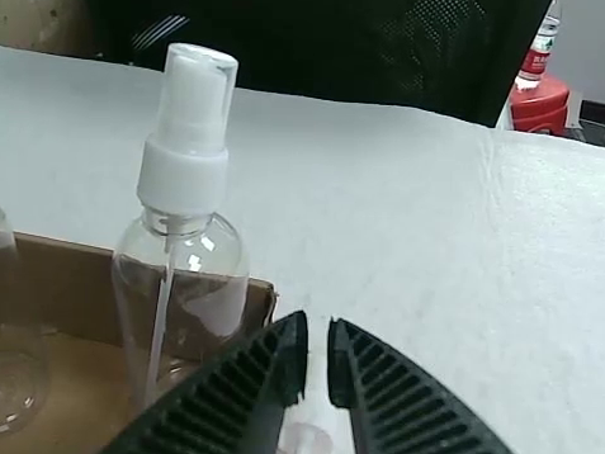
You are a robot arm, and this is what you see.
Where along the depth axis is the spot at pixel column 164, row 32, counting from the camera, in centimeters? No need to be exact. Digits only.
58
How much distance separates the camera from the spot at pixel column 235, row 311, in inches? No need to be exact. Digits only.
7
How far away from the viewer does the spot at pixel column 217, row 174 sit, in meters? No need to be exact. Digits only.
0.15
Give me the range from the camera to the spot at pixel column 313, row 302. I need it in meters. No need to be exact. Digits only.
0.29
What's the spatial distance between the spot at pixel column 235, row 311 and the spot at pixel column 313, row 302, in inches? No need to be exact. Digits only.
4
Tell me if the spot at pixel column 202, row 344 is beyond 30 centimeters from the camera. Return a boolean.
False
